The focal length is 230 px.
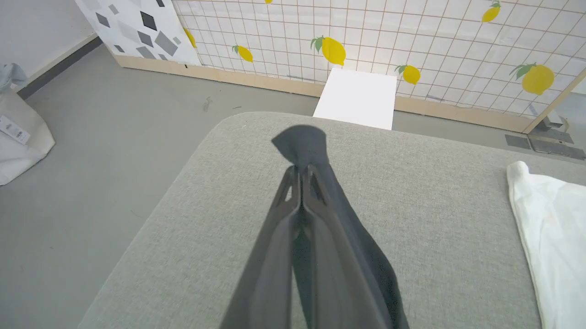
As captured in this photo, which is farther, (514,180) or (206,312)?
(514,180)

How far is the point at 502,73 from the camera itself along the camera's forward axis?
0.63 m

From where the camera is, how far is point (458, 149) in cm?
29.8

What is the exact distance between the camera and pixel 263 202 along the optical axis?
0.27 metres

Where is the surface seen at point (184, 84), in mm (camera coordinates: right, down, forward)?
(-516, -348, 1081)

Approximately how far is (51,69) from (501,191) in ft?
6.19

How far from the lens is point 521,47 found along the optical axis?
560 mm

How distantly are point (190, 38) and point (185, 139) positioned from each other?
412 mm

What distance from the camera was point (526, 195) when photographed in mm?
242

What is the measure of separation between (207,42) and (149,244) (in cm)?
86.5

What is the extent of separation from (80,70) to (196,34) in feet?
3.25

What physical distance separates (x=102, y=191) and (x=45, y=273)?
0.905ft

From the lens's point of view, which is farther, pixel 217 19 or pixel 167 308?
pixel 217 19

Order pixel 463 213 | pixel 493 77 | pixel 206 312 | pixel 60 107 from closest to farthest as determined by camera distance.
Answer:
1. pixel 206 312
2. pixel 463 213
3. pixel 493 77
4. pixel 60 107

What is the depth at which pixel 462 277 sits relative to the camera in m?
0.20

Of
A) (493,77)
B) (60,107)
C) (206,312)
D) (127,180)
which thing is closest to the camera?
(206,312)

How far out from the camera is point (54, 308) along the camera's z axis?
1.833ft

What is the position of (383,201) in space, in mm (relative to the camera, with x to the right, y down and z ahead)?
(106, 52, 260)

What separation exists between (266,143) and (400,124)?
0.66 metres

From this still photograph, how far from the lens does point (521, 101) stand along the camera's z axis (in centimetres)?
66.5

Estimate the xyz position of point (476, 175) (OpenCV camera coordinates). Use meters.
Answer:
(0.227, 0.023, 0.270)

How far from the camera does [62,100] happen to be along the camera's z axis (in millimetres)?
1122
